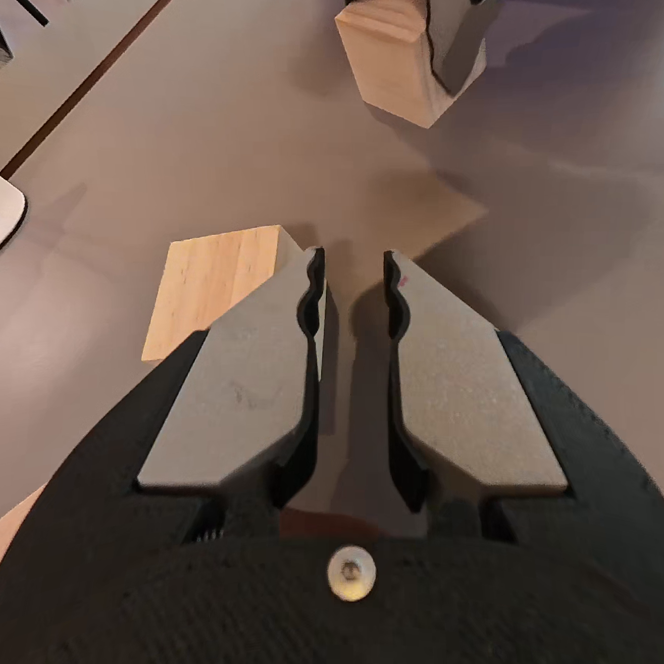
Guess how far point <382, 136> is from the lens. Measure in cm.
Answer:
Relative to the camera, point <382, 136> sits at a depth of 21.4 cm.
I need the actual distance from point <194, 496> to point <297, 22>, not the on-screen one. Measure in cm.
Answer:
The actual distance between point <194, 496> and point <297, 22> is close to 33.1 cm.
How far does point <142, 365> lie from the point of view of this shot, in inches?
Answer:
The camera is separated from point <142, 365> by 8.7 in.
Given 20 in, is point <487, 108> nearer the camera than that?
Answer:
yes
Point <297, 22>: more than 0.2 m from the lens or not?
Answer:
yes
